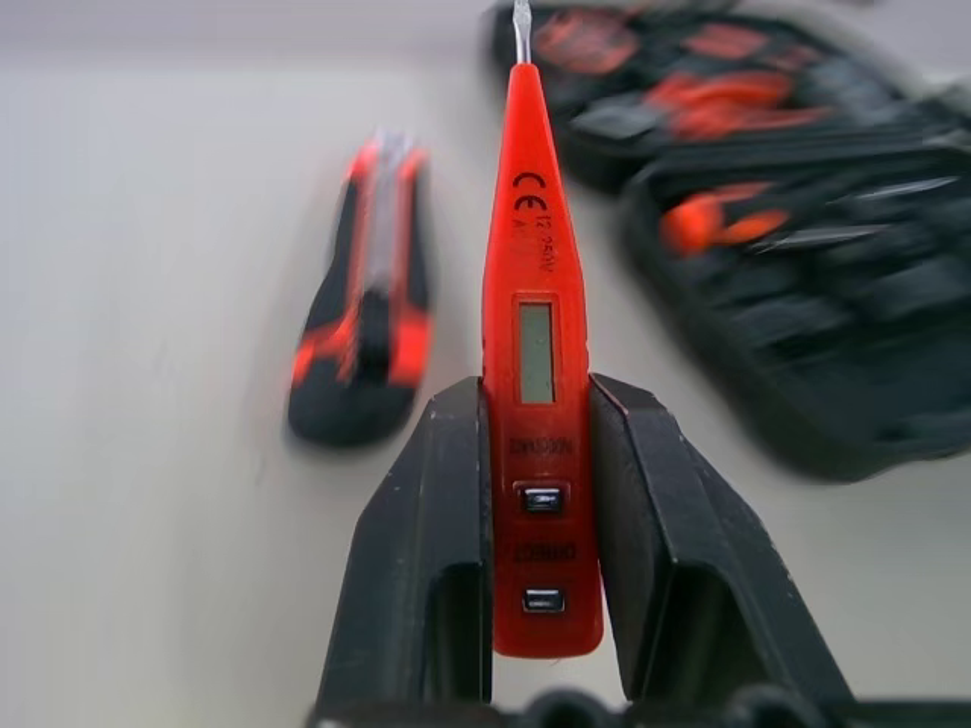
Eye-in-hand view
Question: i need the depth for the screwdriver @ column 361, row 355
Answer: It's roughly 0.162m from the lens.

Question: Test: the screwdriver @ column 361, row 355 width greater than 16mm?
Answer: yes

